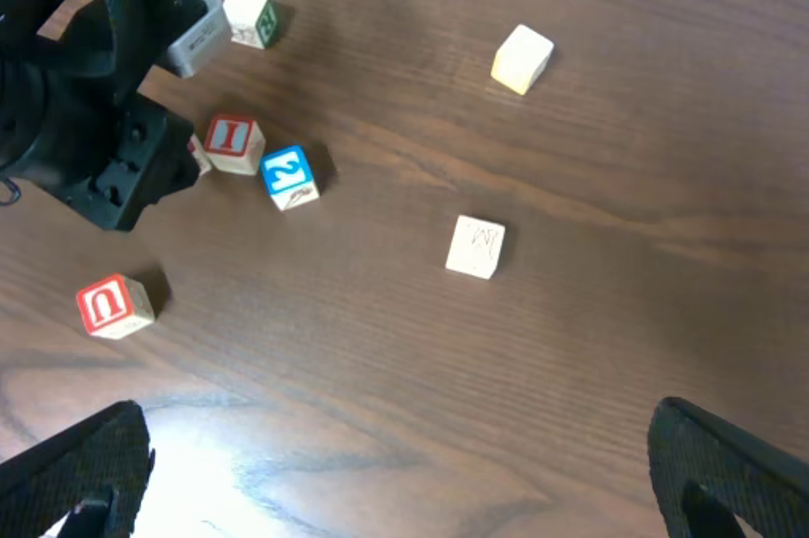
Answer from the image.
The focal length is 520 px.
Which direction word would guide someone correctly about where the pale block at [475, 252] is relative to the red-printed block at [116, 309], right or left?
right
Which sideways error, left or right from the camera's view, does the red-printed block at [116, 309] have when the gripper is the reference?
left
